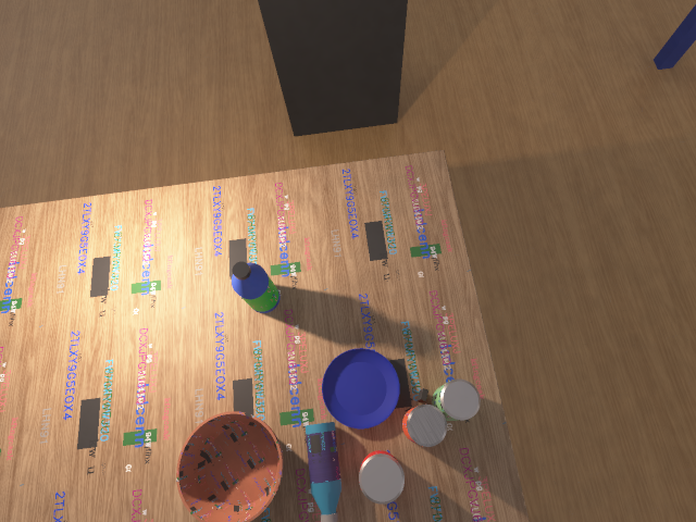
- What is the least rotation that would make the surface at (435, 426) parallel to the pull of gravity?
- 90 degrees.
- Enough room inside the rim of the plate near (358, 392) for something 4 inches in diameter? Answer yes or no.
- Yes.
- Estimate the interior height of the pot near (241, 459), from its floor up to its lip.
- 3 inches.
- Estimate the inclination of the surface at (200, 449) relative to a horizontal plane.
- 71 degrees.
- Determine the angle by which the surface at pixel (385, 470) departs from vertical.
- 90 degrees.
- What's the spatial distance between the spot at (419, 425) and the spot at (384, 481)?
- 4 inches.
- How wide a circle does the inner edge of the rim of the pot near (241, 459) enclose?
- 7 inches.
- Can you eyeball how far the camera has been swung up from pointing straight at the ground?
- 20 degrees.
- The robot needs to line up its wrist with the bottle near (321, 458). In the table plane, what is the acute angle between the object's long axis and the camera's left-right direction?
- 83 degrees.
